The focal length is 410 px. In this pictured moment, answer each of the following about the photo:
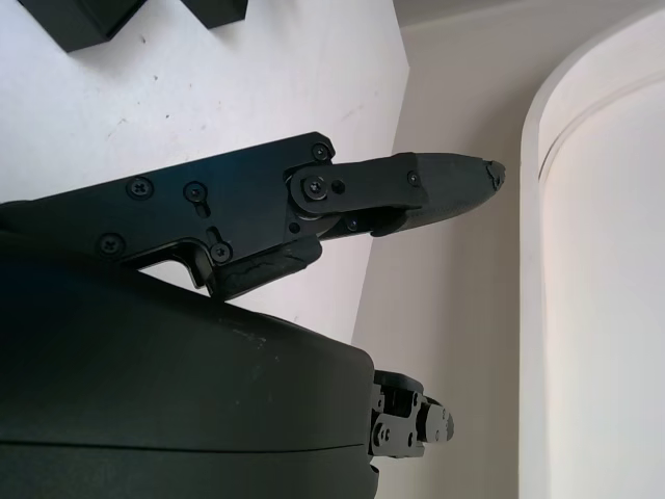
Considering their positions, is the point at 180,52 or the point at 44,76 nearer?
the point at 44,76

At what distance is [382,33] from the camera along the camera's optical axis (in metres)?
0.808

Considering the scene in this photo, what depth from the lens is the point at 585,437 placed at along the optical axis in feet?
2.324

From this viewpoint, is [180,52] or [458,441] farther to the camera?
[458,441]

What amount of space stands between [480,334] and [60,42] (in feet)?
2.444

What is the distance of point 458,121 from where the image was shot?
3.275 ft

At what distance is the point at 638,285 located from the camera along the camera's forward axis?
0.783 m

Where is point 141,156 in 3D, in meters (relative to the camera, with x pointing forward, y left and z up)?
(0.295, 0.145, 0.068)

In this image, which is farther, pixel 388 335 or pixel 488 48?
pixel 488 48

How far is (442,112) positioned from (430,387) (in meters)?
0.661

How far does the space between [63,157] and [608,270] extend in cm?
91.4

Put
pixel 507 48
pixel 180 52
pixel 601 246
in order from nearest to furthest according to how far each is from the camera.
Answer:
pixel 180 52 < pixel 601 246 < pixel 507 48

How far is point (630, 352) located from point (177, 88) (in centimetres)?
84.1

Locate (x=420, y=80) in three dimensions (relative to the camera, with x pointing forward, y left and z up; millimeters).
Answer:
(1085, -211, 453)

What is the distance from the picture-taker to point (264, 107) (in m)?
0.438

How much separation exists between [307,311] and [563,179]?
28.49 inches

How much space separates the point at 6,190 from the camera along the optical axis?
0.216 m

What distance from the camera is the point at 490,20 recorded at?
43.07 inches

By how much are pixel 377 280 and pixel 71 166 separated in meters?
0.681

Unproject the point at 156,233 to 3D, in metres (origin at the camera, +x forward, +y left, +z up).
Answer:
(0.073, 0.033, 0.003)

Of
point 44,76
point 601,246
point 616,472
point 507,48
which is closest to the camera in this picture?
point 44,76

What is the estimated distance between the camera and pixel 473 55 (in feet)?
3.493

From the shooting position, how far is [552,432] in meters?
0.726
